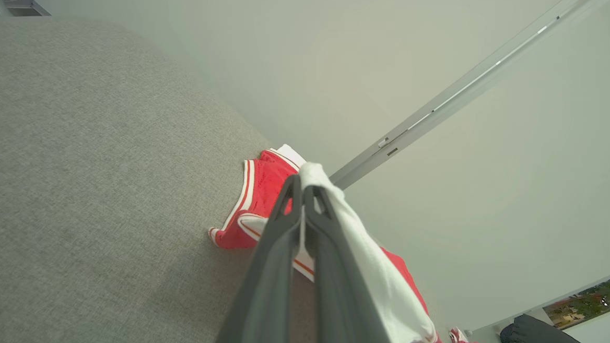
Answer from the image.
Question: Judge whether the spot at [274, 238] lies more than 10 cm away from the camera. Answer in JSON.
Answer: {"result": false}

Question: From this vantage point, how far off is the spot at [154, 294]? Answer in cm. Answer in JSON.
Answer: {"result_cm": 18.6}

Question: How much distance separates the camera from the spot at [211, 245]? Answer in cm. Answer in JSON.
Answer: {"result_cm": 24.8}

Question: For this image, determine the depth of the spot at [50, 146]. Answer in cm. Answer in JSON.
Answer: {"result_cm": 18.7}

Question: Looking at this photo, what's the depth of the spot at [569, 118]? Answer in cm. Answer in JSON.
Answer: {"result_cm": 71.6}

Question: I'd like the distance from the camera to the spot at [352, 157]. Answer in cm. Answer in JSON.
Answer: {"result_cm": 81.4}

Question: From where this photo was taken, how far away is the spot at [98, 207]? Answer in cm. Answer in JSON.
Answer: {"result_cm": 18.8}

